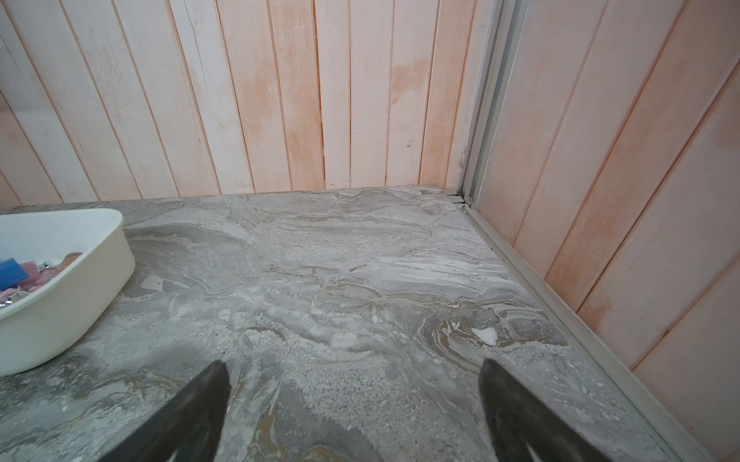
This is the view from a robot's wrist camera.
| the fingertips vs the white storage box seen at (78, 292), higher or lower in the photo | lower |
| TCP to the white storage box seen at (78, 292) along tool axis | 12 cm |
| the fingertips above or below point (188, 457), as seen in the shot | above |
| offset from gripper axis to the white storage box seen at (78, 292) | 25 cm to the left and 6 cm down |
